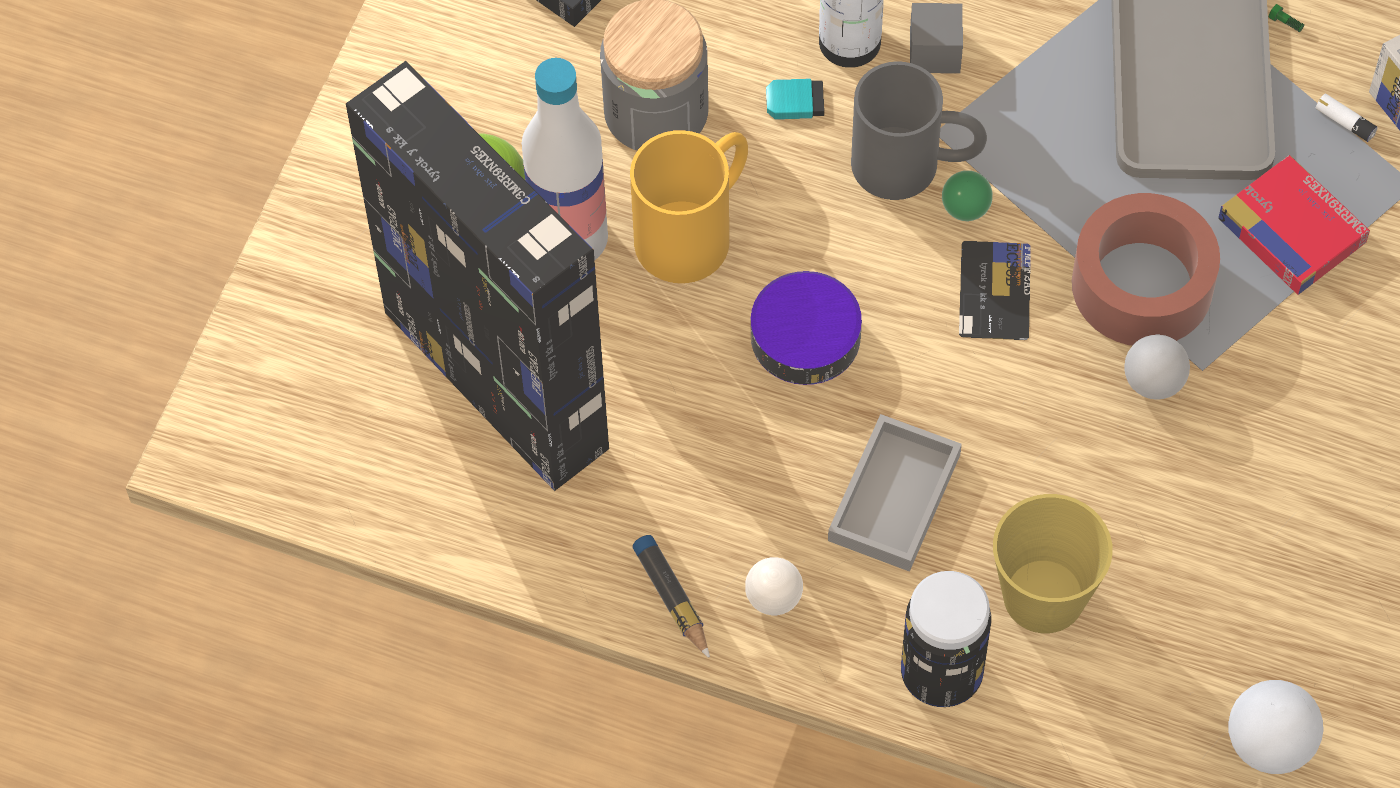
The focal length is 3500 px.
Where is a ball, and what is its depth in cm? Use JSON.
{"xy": [967, 195], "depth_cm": 271.9}
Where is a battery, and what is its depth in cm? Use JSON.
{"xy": [1346, 117], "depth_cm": 277.5}
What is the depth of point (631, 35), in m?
2.71
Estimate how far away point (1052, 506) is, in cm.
255.3
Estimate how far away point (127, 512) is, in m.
3.36
